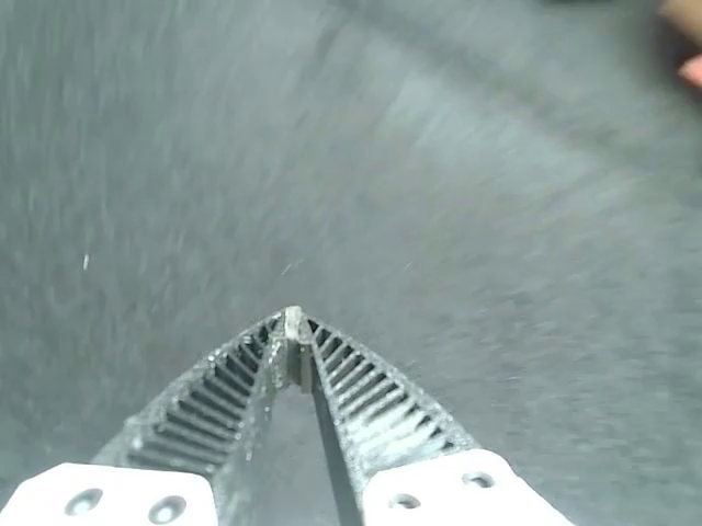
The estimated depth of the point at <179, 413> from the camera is 9cm.
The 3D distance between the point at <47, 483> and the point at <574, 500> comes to 15cm.
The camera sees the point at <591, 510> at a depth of 16cm.
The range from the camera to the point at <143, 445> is 8cm.
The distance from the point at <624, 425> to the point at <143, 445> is 15cm.
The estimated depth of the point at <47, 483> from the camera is 7cm.
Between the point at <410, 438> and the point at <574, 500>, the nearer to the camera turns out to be the point at <410, 438>.
